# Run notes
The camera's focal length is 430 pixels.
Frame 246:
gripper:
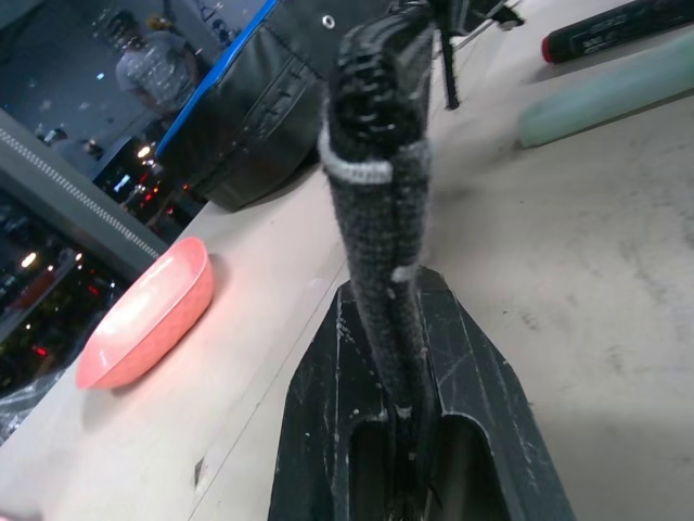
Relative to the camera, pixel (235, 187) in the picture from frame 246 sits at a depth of 46 cm.
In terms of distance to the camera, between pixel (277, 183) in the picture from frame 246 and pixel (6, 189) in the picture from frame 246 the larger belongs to pixel (6, 189) in the picture from frame 246.
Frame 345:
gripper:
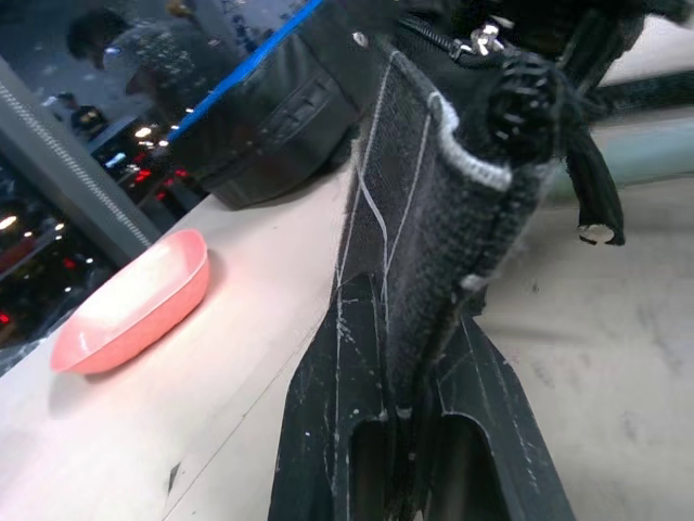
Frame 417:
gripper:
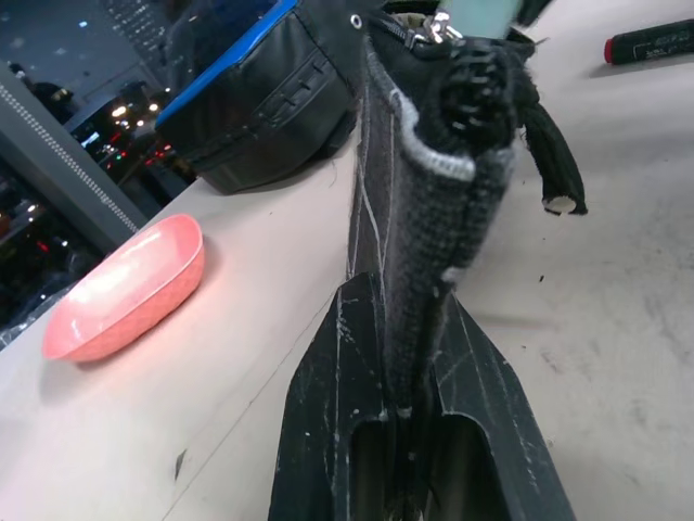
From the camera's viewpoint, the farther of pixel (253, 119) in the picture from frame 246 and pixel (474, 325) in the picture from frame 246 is pixel (253, 119) in the picture from frame 246.
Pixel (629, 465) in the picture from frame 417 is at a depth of 12 cm.
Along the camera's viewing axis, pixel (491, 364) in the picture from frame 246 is 7 cm out.
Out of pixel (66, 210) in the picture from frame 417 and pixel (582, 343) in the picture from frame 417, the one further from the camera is pixel (66, 210) in the picture from frame 417.
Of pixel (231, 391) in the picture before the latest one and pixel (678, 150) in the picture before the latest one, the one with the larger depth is pixel (231, 391) in the picture before the latest one.
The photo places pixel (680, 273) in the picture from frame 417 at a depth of 15 cm.
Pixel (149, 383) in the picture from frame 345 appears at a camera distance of 31 cm.
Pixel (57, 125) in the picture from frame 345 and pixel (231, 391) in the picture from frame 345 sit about 63 cm from each other.
